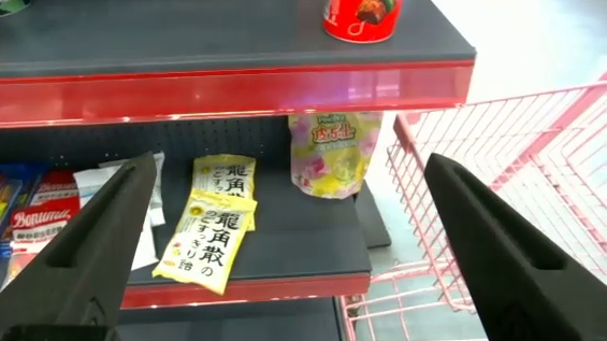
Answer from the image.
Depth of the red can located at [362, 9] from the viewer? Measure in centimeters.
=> 28.8
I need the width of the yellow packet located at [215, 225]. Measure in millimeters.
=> 120
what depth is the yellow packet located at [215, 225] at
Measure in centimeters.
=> 64.7
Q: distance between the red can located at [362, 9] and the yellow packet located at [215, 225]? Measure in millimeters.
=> 454
